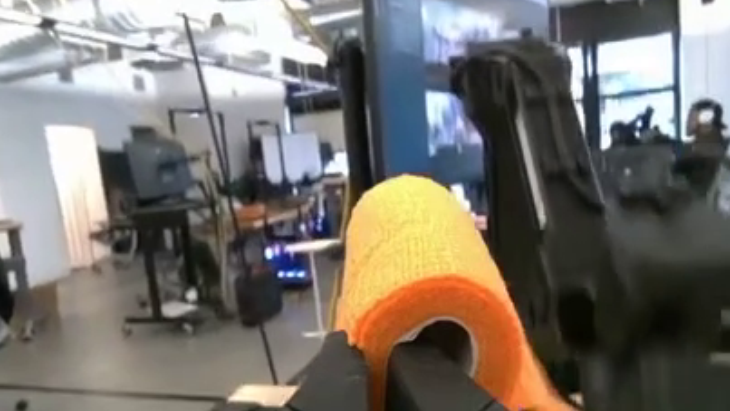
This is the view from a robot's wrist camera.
Give me the depth of the point at (609, 26). [m] Round it. Number only.

5.1

How big is the depth gap between the point at (209, 33) and the point at (290, 359)? [m] Round it. Number only.

1.9

Please determine how far apart the point at (663, 8) and the point at (299, 57) are. [m] Round it. Number only.

3.0

Tell which is farther away: the point at (678, 348) or the point at (247, 364).

point at (247, 364)

Depth reading at the point at (663, 8)? [m] Round it. Number only.

5.0

Not the pixel distance, the real one: how far is the point at (290, 359) from the point at (609, 26)? [m] Round it. Number only.

3.8

Work out how far the point at (678, 348) is from the point at (209, 33). [m] Round it. Number only.

5.6

